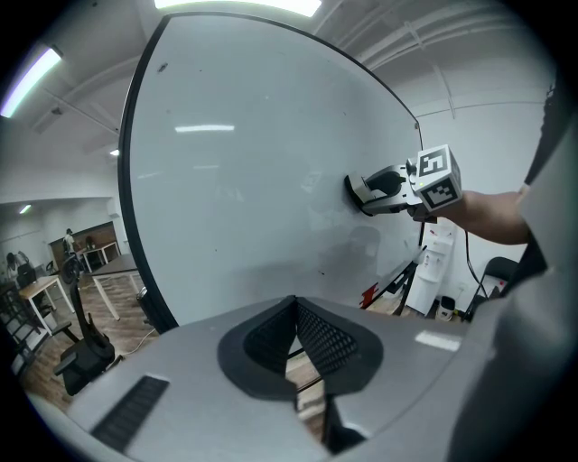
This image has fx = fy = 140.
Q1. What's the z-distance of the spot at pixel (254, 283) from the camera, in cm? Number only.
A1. 23.5

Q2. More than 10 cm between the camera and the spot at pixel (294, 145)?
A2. yes

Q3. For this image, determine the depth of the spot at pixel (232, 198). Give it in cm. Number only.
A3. 19.4

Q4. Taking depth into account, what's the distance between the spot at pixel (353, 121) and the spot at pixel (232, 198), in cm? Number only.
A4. 34.8

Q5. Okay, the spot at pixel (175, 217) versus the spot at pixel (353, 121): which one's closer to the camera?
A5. spot at pixel (175, 217)

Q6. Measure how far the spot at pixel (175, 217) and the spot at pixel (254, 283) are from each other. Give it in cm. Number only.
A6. 16.9

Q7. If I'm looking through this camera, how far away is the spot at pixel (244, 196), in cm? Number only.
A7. 20.2

